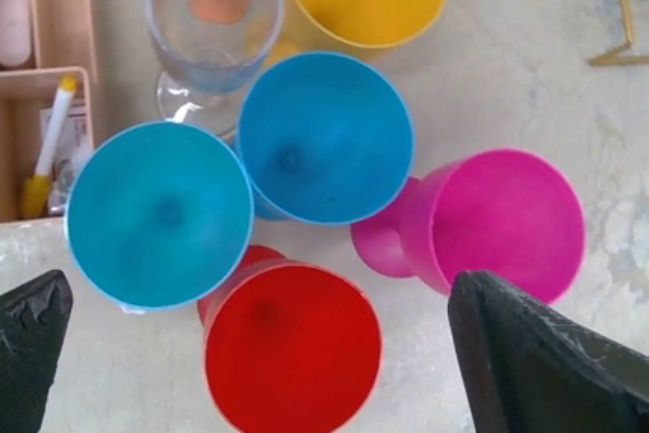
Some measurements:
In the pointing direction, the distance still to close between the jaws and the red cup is 11 centimeters.
